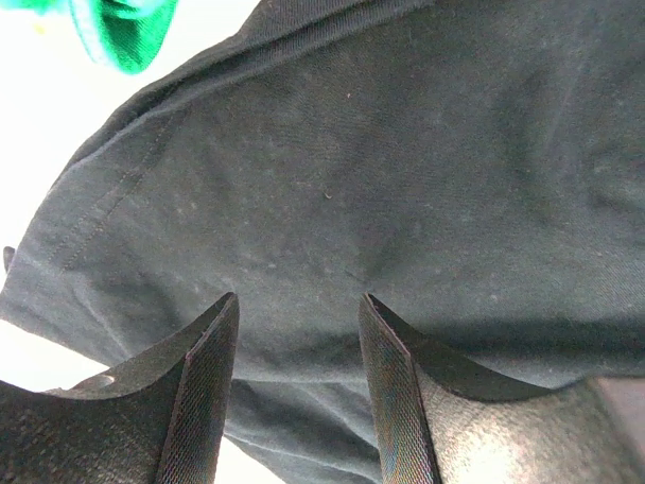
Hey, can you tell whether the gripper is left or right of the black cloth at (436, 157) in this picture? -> left
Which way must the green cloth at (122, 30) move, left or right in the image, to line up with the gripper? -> right
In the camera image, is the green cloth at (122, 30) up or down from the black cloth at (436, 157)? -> up
